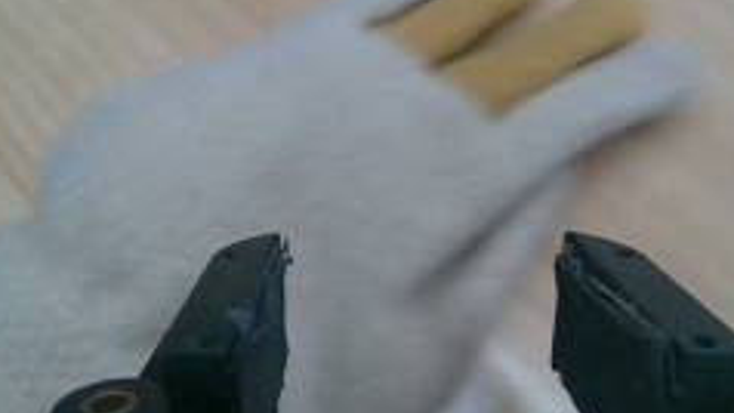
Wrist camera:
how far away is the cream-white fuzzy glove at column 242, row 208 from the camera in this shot Close to 5 in.
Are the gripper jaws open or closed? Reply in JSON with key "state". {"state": "open"}
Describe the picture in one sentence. A blurry close-up from a gripper with two dark jaws shows a pale grey-white, glove-like fabric item with some tan finger-like parts, lying on a light wood-toned surface.
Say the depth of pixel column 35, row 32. It's 7 in away.
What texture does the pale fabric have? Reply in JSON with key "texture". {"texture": "soft and fuzzy"}
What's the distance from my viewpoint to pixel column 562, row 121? The depth is 6 in.
